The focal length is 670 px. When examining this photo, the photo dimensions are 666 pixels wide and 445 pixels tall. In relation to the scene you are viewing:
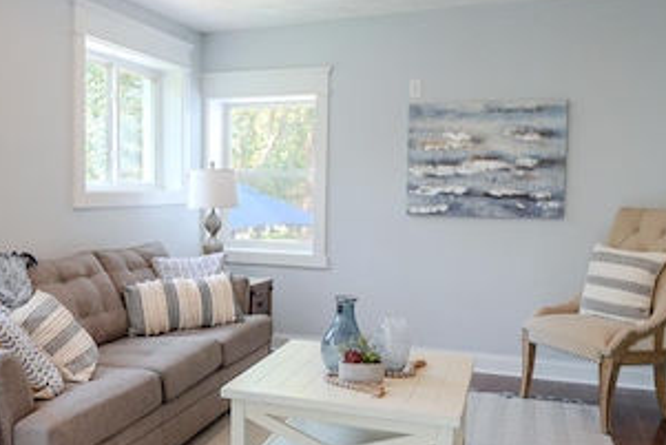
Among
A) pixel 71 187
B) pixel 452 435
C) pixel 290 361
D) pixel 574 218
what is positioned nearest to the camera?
pixel 452 435

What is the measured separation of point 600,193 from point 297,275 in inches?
82.4

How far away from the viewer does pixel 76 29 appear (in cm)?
364

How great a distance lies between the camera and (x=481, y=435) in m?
3.47

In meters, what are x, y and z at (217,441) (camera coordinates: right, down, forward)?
(-0.57, 1.07, 3.20)

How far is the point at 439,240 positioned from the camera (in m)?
4.76

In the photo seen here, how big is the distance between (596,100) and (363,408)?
9.55 ft

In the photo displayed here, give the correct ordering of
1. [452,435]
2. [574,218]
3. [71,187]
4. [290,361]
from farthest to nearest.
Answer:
[574,218] > [71,187] > [290,361] > [452,435]

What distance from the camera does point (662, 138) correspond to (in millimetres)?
4454

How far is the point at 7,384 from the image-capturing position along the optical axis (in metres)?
2.07

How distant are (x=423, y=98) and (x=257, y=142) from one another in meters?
1.32

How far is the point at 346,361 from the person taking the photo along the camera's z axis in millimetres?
2707

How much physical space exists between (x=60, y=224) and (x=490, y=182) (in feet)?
9.03

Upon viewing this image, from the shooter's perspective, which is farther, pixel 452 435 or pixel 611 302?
pixel 611 302

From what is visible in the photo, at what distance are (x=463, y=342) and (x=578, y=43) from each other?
2057 mm

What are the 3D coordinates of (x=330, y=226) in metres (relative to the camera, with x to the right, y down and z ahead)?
(-0.04, 0.03, 4.98)

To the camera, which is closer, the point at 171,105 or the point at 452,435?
the point at 452,435

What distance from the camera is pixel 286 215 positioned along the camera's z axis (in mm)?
5180

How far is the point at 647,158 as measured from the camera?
4484 millimetres

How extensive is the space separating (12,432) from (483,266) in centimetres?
334

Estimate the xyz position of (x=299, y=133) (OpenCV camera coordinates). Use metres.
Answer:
(-0.28, -0.67, 5.15)

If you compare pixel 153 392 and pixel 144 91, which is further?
pixel 144 91

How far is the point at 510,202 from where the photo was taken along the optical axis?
460cm
